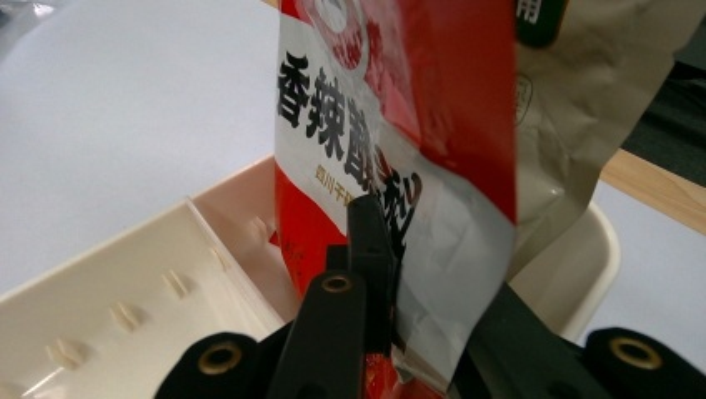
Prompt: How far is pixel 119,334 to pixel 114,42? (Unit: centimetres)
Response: 30.9 cm

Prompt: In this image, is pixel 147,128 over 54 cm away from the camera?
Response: no

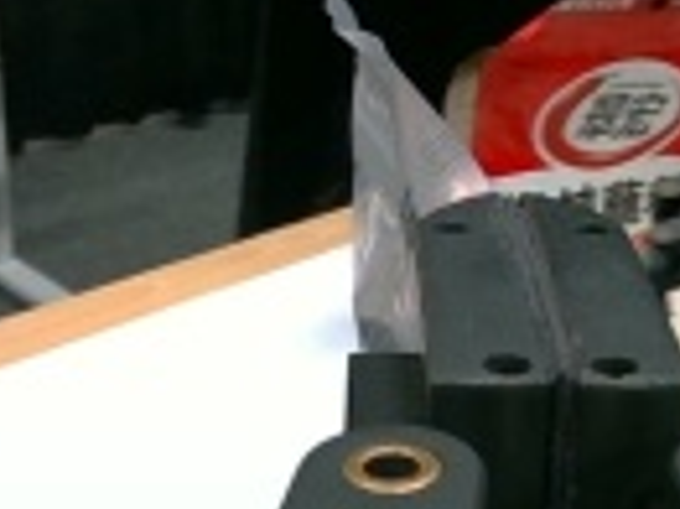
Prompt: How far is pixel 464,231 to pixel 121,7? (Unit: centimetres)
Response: 266.0 cm

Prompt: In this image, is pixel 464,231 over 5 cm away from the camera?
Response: yes

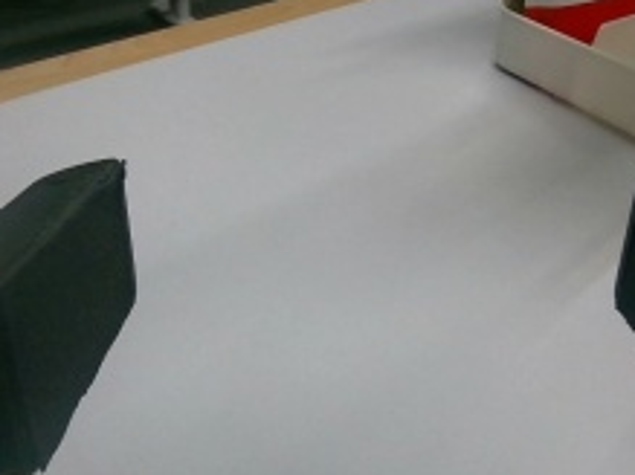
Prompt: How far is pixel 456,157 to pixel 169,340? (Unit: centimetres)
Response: 22.0 cm

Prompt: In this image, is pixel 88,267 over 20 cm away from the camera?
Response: no

